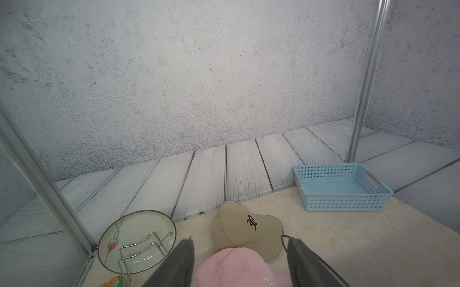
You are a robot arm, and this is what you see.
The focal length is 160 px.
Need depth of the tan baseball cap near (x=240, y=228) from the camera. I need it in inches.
Around 18.5 inches.

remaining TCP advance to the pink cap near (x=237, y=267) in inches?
Around 5.6 inches.

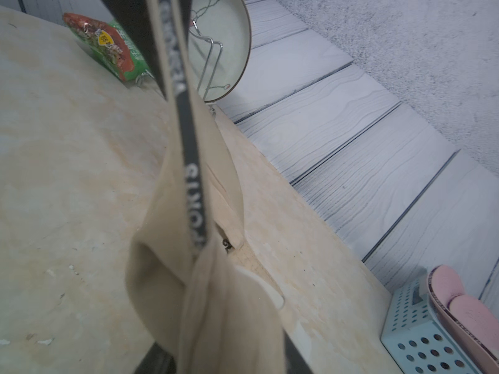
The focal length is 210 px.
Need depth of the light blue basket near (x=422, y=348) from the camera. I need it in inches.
Around 10.9 inches.

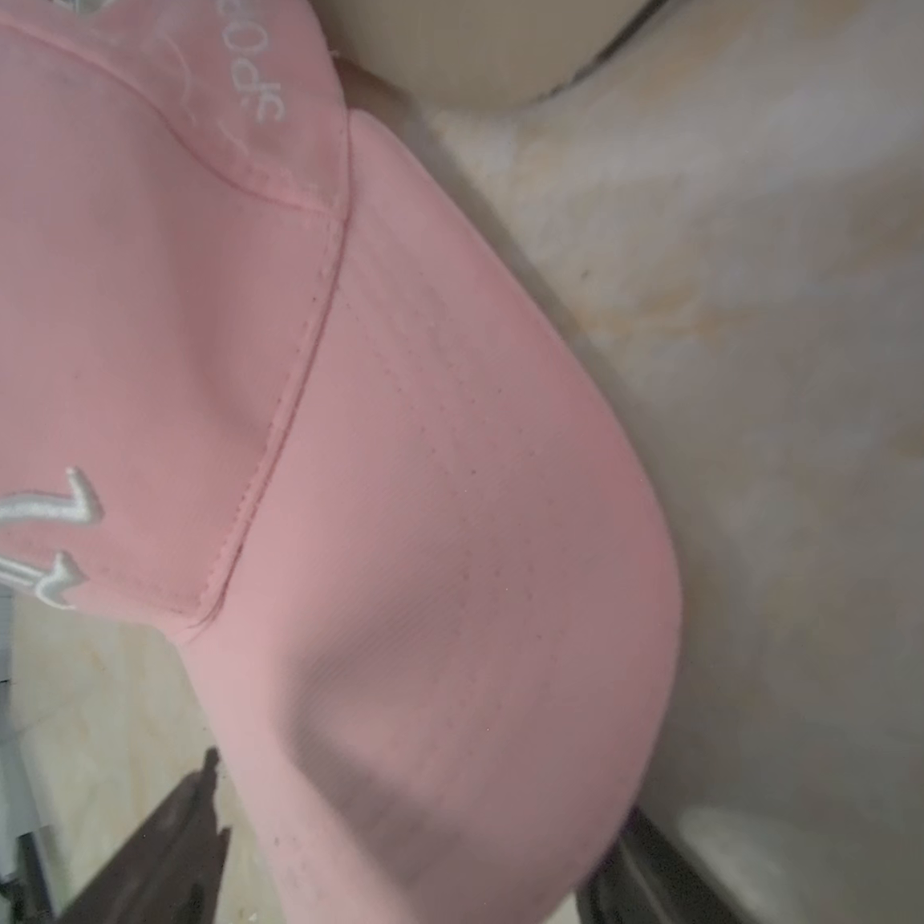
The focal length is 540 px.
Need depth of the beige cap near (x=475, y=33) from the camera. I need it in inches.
Around 3.9 inches.

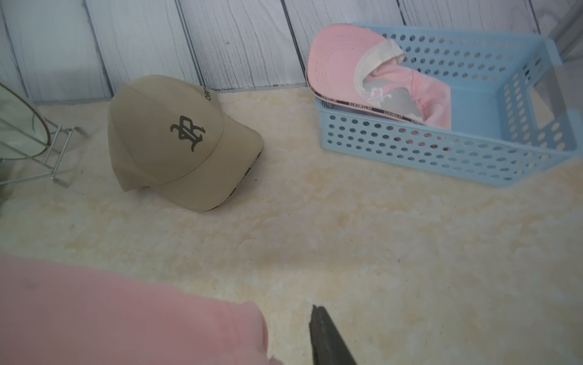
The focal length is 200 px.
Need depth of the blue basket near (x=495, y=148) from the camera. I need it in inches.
Around 9.3 inches.

